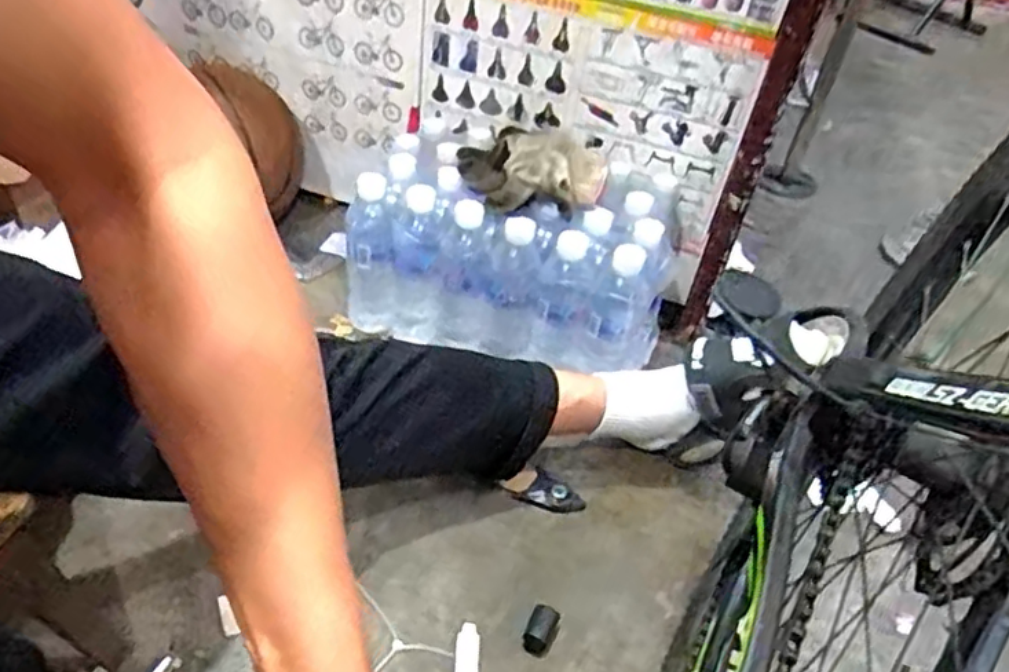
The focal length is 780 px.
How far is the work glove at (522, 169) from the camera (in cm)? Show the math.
Edge pixels: (457, 170), (607, 168)
Actual span ≈ 17.2 cm
Span in pixels = √((607 − 457)² + (170 − 168)²) = 150 px
Depth = focal length × actual span ÷ span in pixels = 780 × 17.2 ÷ 150 = 89.4 cm
